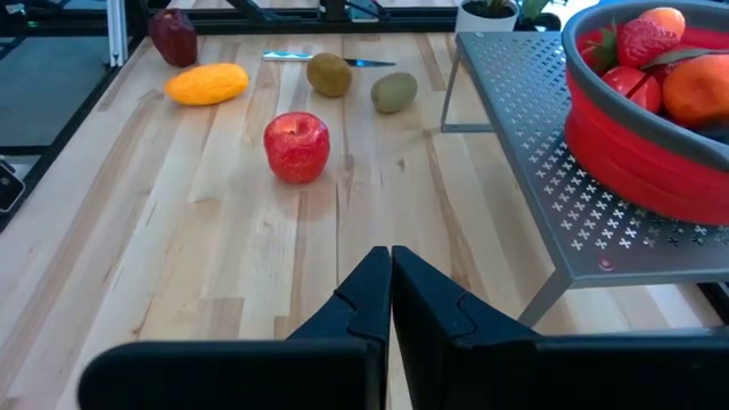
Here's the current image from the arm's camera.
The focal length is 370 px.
**Question:** need width of the red apple
**Answer:** 7.0 cm

**Question:** Quick one: depth of the red apple?
**Answer:** 39.9 cm

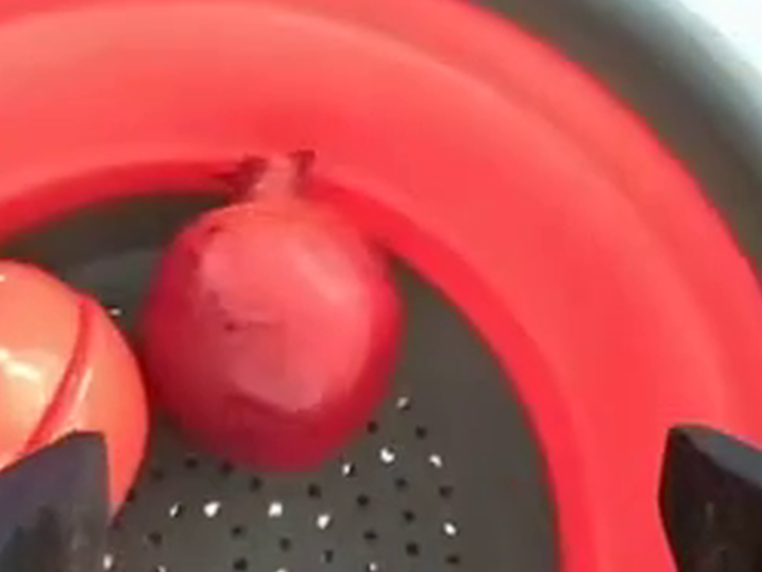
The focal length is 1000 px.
**Question:** need width of the dark red pomegranate-like fruit
**Answer:** 4.2 cm

**Question:** Quick one: depth of the dark red pomegranate-like fruit?
**Answer:** 16.1 cm

